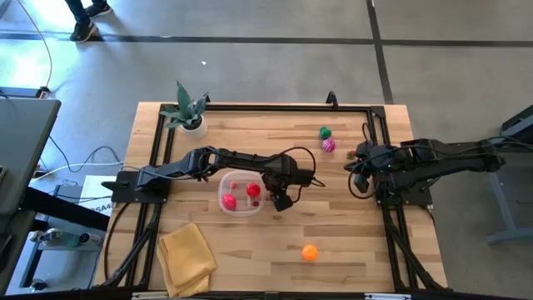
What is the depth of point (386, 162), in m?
0.686
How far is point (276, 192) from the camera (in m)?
0.951
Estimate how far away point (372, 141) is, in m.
0.854
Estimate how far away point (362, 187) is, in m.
0.772
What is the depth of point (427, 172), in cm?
86.8
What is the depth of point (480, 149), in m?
0.712
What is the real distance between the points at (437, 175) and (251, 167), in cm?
59.8
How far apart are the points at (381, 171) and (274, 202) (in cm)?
36.4
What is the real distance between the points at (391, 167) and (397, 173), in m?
0.244
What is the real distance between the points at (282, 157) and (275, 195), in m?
0.202
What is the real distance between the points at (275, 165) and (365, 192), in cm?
27.6
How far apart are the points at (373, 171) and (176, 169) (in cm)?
60.4
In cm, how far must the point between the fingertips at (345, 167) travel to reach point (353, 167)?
4.7
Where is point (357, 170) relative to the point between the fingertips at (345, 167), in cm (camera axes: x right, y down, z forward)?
1.6, 0.3, -7.7
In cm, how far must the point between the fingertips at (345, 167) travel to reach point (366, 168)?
8.9
